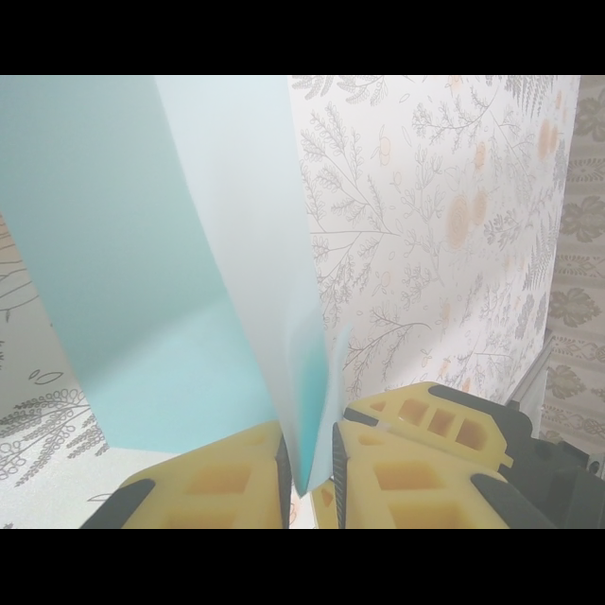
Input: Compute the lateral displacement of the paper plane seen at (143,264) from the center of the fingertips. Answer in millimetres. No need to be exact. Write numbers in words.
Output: forty-nine millimetres left
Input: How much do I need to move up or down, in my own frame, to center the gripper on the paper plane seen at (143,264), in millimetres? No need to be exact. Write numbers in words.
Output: thirty-five millimetres up
